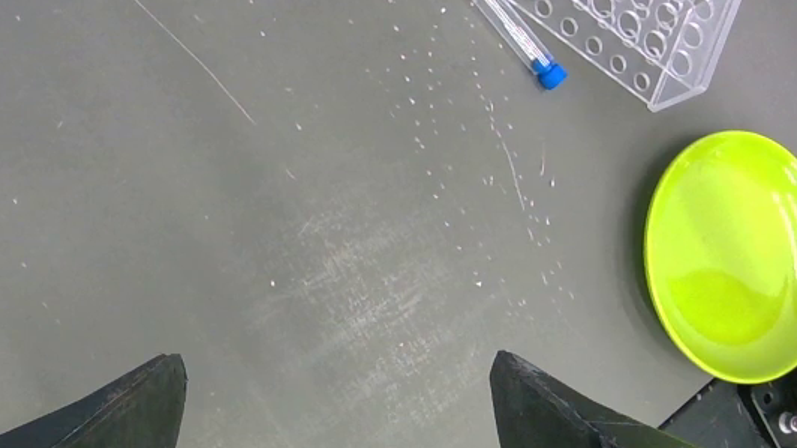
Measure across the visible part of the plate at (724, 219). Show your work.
True size: about 14.7 cm
Edge pixels: (723, 132), (723, 378)
Size in pixels = 378 - 132 = 246 px
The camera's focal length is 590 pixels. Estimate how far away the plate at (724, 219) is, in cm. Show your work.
Depth = focal length * true size / size in pixels = 590 * 14.7 / 246 = 35.3 cm
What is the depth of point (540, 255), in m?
0.325
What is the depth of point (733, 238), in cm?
36.1
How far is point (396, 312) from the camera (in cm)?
29.9
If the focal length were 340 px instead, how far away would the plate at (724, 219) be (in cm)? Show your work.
Depth = focal length * true size / size in pixels = 340 * 14.7 / 246 = 20.3 cm
